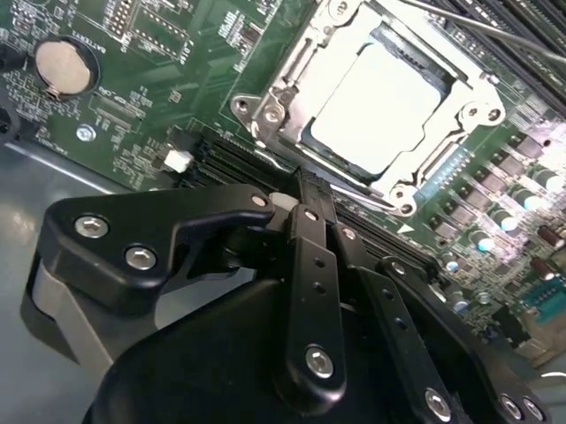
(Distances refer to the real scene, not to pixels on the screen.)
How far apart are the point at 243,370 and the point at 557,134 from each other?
0.576 ft

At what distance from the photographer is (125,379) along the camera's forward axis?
0.054m

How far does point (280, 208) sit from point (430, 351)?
66 mm

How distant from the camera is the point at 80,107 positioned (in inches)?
5.85

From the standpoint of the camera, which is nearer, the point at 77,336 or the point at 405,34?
the point at 77,336

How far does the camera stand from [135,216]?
8.2cm

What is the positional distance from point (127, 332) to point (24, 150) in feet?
0.415

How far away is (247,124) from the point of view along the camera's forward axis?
0.502 feet

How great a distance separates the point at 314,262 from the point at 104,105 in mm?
116

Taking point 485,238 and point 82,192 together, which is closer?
point 82,192

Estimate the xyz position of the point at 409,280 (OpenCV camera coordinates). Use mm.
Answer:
(43, 24, 118)

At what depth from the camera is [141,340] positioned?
6.8 centimetres

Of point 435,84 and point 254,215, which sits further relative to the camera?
point 435,84

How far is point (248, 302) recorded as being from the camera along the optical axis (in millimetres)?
81

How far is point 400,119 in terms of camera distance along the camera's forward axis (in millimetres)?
146

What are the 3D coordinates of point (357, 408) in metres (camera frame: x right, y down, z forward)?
(0.015, 0.038, 0.066)

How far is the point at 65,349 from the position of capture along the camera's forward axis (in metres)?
0.078

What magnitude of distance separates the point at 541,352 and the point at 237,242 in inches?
7.75

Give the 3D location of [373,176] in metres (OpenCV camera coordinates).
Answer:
(0.043, -0.015, 0.163)

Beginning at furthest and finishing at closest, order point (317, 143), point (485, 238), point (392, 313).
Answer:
point (485, 238) → point (317, 143) → point (392, 313)

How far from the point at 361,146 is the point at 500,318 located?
149 millimetres

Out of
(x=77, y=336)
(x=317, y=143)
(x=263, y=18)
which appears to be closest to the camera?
(x=77, y=336)

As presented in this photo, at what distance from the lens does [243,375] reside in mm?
63
